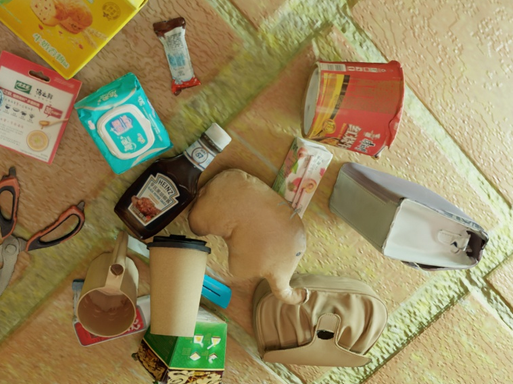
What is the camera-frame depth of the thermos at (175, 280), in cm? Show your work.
Opposite edges: (178, 235), (178, 336)
Actual span across the view ~ 14.3 cm
Span in pixels = 336 - 235 = 101 px
Focal length ~ 620 px
Depth = focal length * actual span / span in pixels = 620 * 14.3 / 101 = 87.8 cm
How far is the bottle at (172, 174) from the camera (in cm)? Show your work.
Opposite edges: (127, 228), (225, 130)
Actual span across the view ~ 19.9 cm
Span in pixels = sqrt((225 - 127)**2 + (228 - 130)**2) = 139 px
Depth = focal length * actual span / span in pixels = 620 * 19.9 / 139 = 88.8 cm
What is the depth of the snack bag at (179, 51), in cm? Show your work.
Opposite edges: (167, 20), (188, 88)
Actual span across the view ~ 9.8 cm
Span in pixels = sqrt((188 - 167)**2 + (88 - 20)**2) = 71 px
Depth = focal length * actual span / span in pixels = 620 * 9.8 / 71 = 85.6 cm
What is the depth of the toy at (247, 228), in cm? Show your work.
Opposite edges: (205, 184), (306, 296)
Actual span across the view ~ 21.8 cm
Span in pixels = sqrt((306 - 205)**2 + (296 - 184)**2) = 151 px
Depth = focal length * actual span / span in pixels = 620 * 21.8 / 151 = 89.5 cm
